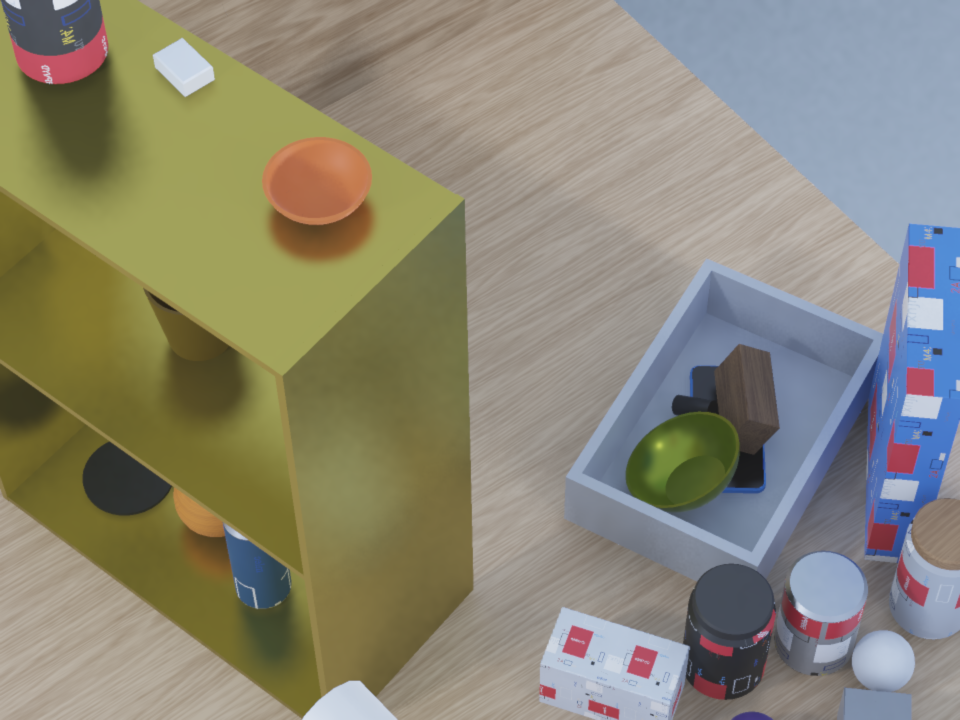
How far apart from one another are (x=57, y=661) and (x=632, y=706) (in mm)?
539

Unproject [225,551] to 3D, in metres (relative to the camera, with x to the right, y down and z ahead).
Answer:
(-0.244, 0.184, 2.162)

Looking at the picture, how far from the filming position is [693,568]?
2.13 m

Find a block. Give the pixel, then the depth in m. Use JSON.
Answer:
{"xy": [183, 67], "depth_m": 1.729}

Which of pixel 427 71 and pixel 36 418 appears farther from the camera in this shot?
pixel 427 71

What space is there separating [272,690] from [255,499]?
0.945 ft

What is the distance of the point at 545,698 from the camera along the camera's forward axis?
206.5 cm

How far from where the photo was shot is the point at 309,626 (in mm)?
2114

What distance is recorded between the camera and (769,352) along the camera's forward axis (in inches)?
87.88

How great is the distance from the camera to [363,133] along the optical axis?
8.135 ft

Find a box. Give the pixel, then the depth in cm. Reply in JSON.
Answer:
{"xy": [611, 670], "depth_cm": 200.8}

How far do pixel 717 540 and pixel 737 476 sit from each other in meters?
0.13

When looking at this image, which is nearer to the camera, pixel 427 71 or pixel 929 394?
pixel 929 394

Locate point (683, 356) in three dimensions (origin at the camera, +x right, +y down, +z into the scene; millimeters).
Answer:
(207, -4, 2297)

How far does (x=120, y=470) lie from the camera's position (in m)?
2.21

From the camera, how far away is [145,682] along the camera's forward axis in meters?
2.09

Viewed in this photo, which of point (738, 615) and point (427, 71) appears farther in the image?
point (427, 71)

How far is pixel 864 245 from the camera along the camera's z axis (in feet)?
7.82

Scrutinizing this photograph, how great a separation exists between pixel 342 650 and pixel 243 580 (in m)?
0.17
